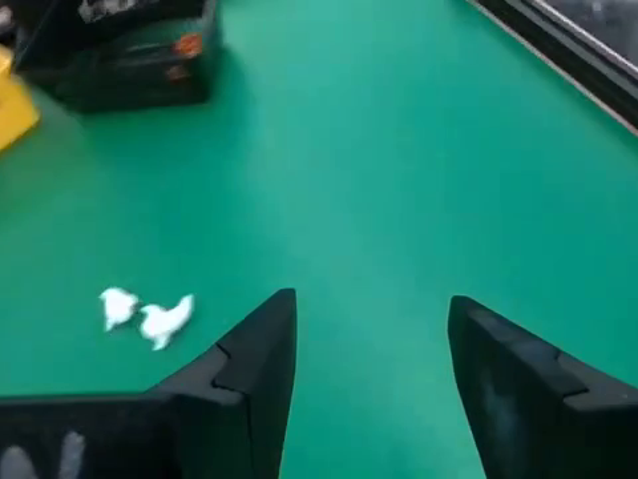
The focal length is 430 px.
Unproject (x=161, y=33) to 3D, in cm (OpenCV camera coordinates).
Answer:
(-15.1, -19.8, 41.7)

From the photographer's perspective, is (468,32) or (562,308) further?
(468,32)

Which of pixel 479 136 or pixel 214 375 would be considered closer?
pixel 214 375

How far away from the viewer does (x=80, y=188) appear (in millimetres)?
348

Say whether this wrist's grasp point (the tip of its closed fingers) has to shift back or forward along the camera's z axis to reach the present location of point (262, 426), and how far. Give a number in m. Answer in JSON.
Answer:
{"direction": "back", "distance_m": 0.036}

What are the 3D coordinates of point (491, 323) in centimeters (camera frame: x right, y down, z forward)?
(3.6, 1.7, 8.8)

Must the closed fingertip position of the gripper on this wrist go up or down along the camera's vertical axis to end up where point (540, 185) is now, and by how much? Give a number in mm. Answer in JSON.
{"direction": "up", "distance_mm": 54}

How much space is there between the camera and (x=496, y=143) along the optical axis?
0.30 m

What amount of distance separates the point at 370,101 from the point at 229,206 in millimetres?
139

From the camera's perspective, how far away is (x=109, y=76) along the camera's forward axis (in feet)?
1.16

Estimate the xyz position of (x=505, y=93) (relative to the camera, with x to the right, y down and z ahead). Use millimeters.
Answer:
(143, -111, 322)

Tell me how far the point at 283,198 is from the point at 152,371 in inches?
5.49

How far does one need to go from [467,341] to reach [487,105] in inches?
10.77

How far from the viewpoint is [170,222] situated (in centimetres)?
31.3

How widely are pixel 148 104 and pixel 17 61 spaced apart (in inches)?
3.94

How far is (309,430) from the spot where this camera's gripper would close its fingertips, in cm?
14.5

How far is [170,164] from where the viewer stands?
1.128 feet

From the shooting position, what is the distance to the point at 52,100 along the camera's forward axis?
0.42 m

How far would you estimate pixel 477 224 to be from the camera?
27.1 centimetres

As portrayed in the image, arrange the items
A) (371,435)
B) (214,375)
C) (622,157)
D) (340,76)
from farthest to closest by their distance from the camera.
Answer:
1. (340,76)
2. (622,157)
3. (371,435)
4. (214,375)

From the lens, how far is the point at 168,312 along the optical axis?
27.3cm

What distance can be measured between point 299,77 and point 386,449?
0.29m

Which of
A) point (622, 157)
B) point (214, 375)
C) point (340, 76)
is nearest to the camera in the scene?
point (214, 375)

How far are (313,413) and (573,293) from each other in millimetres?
161

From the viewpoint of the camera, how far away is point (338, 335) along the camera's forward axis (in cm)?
25.0

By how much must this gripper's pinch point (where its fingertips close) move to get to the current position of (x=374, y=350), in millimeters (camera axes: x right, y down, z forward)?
(17, 44, 133)
